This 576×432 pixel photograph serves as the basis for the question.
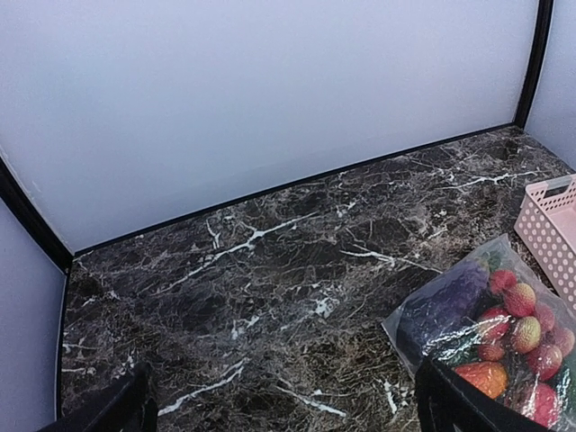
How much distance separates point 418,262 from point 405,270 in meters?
0.027

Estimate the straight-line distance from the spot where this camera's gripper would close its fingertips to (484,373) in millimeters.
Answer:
279

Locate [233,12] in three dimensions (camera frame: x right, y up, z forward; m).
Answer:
(-0.066, 0.289, 0.366)

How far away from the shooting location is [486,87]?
1.919 ft

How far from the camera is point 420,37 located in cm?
46.5

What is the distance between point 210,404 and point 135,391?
11.44 inches

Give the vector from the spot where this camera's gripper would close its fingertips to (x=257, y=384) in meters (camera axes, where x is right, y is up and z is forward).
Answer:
(-0.029, -0.139, 0.228)

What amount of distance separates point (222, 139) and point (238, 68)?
120mm

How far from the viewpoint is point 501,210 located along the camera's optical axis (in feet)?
1.489

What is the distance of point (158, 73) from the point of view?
390mm

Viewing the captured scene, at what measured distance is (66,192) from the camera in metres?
0.449

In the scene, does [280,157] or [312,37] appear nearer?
[312,37]

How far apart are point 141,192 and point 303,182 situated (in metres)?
0.293

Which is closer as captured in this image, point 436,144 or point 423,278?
point 423,278

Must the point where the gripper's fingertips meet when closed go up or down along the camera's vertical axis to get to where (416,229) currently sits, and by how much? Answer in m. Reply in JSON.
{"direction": "up", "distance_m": 0.034}

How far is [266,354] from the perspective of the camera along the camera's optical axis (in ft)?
1.139

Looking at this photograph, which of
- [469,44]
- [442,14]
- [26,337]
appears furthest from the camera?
[469,44]

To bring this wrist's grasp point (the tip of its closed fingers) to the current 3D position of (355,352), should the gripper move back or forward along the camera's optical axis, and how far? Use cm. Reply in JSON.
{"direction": "forward", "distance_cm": 24.2}

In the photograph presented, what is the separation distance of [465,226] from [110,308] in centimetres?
57.9

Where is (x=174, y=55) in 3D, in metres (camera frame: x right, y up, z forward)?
(-0.151, 0.230, 0.380)

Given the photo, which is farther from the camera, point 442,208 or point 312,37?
point 442,208

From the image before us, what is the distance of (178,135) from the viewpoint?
46.3 cm

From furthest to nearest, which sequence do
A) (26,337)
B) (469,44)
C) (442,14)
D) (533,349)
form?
(469,44) > (442,14) > (26,337) > (533,349)

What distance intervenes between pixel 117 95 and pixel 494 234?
0.626 metres

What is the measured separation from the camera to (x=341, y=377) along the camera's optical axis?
0.316 metres

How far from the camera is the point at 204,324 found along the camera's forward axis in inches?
15.13

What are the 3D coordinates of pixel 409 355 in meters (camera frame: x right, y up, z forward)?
(0.143, -0.153, 0.301)
